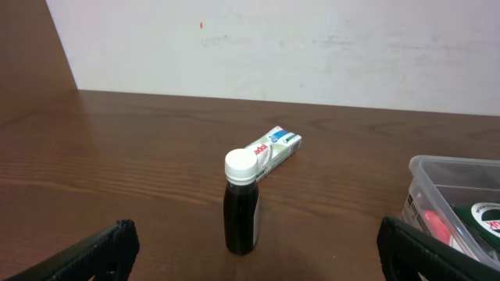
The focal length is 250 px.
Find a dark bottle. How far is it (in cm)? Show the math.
Location: (242, 190)
Endpoints: (223, 201), (258, 202)
Apparent size = sqrt((258 - 223)^2 + (202 - 201)^2) = 35 px
True size ≈ 3.4 cm
Depth = focal length * true size / apparent size = 250 * 3.4 / 35 = 24.3 cm
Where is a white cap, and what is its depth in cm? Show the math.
Location: (242, 166)
Endpoints: (241, 149), (241, 184)
Apparent size = 184 - 149 = 35 px
True size ≈ 3.2 cm
Depth = focal length * true size / apparent size = 250 * 3.2 / 35 = 22.9 cm
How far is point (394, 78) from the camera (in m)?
0.552
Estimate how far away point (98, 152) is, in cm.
42.7
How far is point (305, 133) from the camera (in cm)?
49.0
